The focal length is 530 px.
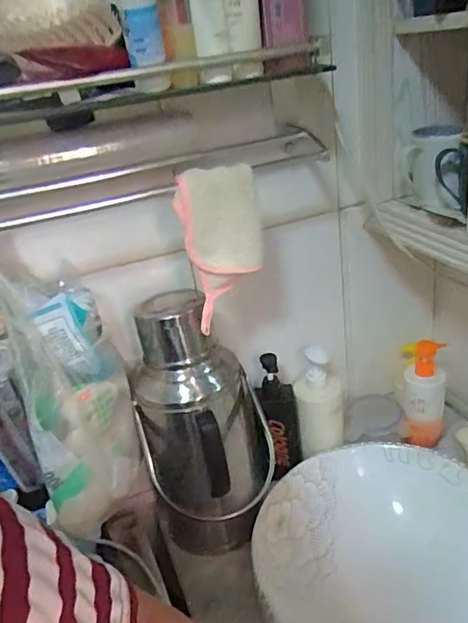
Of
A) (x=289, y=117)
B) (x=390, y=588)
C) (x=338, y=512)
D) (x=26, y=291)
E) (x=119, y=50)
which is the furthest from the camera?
(x=338, y=512)

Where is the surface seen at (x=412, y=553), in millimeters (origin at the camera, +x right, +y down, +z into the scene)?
(278, 377, 803)

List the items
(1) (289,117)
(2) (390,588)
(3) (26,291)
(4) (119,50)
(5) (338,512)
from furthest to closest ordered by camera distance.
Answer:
1. (5) (338,512)
2. (2) (390,588)
3. (1) (289,117)
4. (3) (26,291)
5. (4) (119,50)

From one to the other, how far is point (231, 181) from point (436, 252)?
11.90 inches

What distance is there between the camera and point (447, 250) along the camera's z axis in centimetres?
67.9

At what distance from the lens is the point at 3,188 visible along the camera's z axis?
0.609 metres

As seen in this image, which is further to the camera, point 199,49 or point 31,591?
point 199,49

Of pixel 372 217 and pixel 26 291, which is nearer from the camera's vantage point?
pixel 26 291

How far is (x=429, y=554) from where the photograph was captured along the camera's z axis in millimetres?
792

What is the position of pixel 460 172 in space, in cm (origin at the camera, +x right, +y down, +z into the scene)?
(30.6, -18.7, 69.4)

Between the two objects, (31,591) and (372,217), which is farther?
(372,217)

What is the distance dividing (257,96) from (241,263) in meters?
0.201

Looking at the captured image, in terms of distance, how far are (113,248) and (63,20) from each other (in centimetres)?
26.7

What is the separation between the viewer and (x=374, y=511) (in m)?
0.852

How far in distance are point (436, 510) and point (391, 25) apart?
73.1cm

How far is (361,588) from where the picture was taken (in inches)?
30.73

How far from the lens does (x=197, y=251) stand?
2.004 ft

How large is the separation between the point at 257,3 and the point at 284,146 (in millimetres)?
202

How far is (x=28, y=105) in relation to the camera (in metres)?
0.516

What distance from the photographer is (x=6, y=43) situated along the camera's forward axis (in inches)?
21.10

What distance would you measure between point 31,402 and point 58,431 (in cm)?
6.0

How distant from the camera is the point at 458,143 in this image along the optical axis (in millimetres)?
666

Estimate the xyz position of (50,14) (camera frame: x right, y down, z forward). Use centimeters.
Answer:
(-19.5, -31.7, 58.2)
